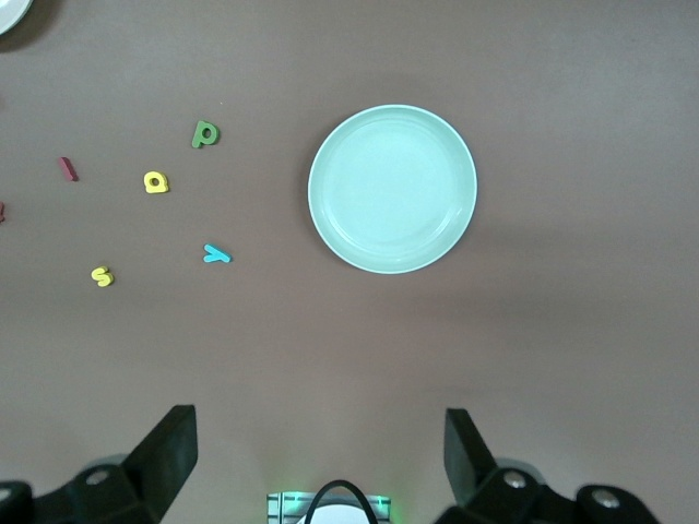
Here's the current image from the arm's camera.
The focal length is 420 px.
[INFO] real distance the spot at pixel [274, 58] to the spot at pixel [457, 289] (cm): 36.0
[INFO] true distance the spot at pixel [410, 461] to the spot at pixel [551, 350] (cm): 27.1
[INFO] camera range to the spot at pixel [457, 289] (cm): 56.3
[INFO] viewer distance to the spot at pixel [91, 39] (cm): 46.0
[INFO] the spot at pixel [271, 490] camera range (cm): 66.6
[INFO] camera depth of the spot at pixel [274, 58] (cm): 47.0
